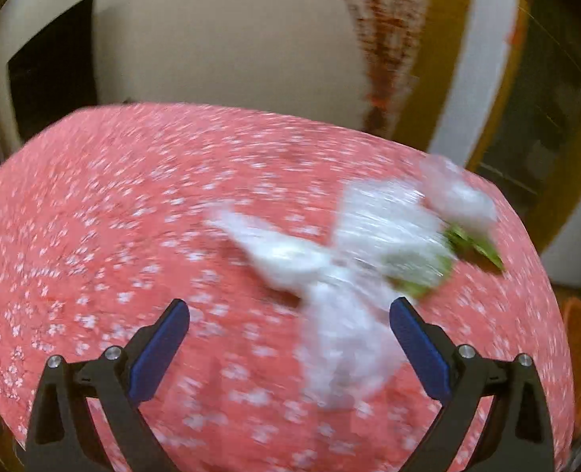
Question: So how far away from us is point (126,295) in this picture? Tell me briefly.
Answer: Point (126,295) lies at roughly 5.9 in from the camera.

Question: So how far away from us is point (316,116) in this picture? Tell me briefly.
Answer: Point (316,116) lies at roughly 32.5 in from the camera.

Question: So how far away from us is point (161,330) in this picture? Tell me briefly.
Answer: Point (161,330) lies at roughly 3.1 in from the camera.

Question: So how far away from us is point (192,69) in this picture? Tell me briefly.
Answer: Point (192,69) lies at roughly 28.8 in from the camera.

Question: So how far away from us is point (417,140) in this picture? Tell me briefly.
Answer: Point (417,140) lies at roughly 30.7 in from the camera.

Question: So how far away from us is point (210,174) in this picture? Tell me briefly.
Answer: Point (210,174) lies at roughly 10.3 in from the camera.

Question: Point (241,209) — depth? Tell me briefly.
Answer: The depth of point (241,209) is 8.9 in.

